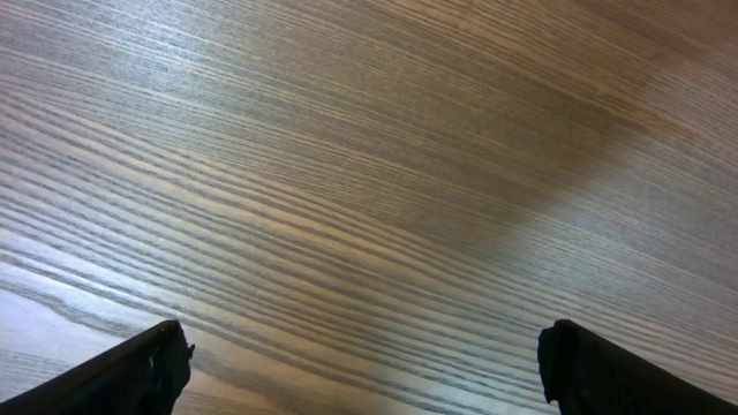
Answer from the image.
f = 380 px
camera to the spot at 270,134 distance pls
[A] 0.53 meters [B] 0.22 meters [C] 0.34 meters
[B] 0.22 meters
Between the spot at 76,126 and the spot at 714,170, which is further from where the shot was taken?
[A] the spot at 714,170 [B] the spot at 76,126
[A] the spot at 714,170
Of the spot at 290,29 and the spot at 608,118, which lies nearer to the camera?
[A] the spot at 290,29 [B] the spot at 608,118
[A] the spot at 290,29
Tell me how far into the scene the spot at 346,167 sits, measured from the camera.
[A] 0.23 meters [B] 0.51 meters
[A] 0.23 meters
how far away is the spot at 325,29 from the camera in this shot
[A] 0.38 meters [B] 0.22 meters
[B] 0.22 meters
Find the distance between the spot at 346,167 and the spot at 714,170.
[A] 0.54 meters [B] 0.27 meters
[B] 0.27 meters
